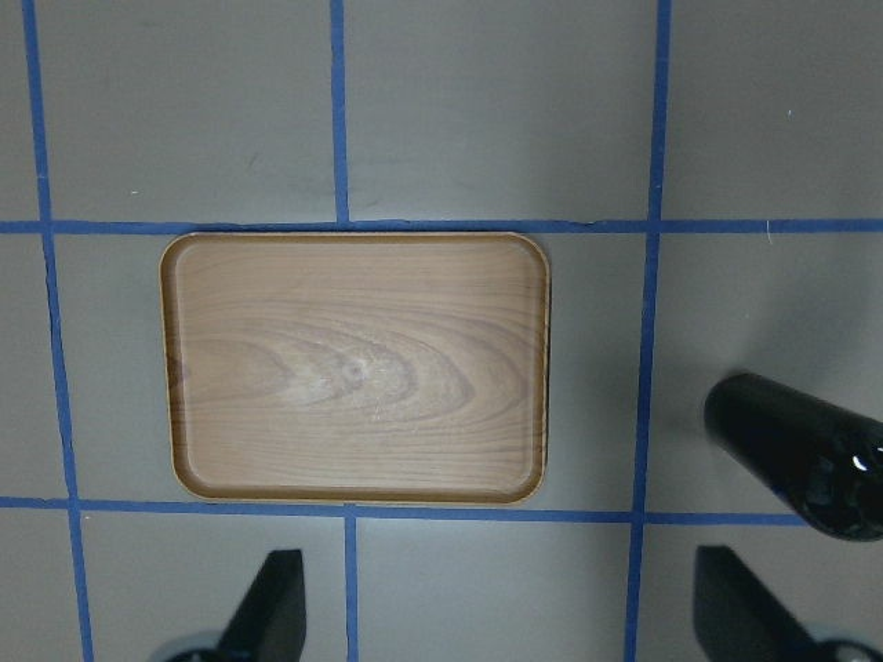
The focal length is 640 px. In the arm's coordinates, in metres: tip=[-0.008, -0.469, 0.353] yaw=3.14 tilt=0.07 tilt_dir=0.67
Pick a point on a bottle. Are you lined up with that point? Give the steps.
Bottle: pixel (800, 455)
Going straight down, the gripper lands at: (486, 337)
Gap right in the picture ≈ 0.184 m
Gap up in the picture ≈ -0.049 m
Picture right, in the arm's axes = (cos(yaw), sin(yaw)) = (cos(3.14), sin(3.14)) = (-1.000, 0.002)
Picture up, in the arm's axes = (-sin(yaw), cos(yaw)) = (-0.002, -1.000)
Move = gap right · picture right + gap up · picture up = 0.184 · (-1.000, 0.002) + (-0.049) · (-0.002, -1.000) = (-0.184, 0.049) m
Goal = tip + move = (-0.008, -0.469) + (-0.184, 0.049) = (-0.192, -0.420) m
Distance to move = √((-0.184)² + 0.049²) = 0.190 m
Lined up (within 0.02 m)? 0.190 ≥ 0.02, so no
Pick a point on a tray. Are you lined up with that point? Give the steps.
Tray: pixel (358, 366)
Going straight down, the gripper lands at: (486, 337)
Gap right in the picture ≈ -0.105 m
Gap up in the picture ≈ -0.024 m
Picture right, in the arm's axes = (cos(yaw), sin(yaw)) = (cos(3.14), sin(3.14)) = (-1.000, 0.002)
Picture up, in the arm's axes = (-sin(yaw), cos(yaw)) = (-0.002, -1.000)
Move = gap right · picture right + gap up · picture up = -0.105 · (-1.000, 0.002) + (-0.024) · (-0.002, -1.000) = (0.105, 0.024) m
Goal = tip + move = (-0.008, -0.469) + (0.105, 0.024) = (0.097, -0.445) m
Distance to move = √(0.105² + 0.024²) = 0.108 m
Lined up (within 0.02 m)? 0.108 ≥ 0.02, so no
